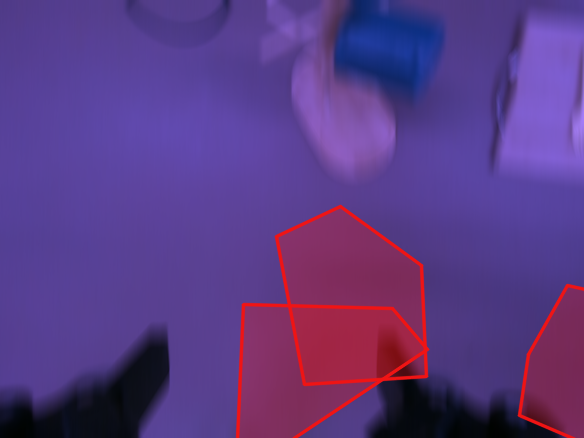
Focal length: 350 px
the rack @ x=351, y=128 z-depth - 23.7 inches.
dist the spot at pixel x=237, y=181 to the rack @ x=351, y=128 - 8.5 inches.
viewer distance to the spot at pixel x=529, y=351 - 26.4 inches.
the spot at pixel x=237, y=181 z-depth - 24.5 inches.
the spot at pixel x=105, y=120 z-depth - 24.0 inches.
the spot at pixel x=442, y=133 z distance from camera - 24.1 inches.
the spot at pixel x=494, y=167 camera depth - 24.4 inches.
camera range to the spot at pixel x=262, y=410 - 27.1 inches.
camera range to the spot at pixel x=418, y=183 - 24.6 inches.
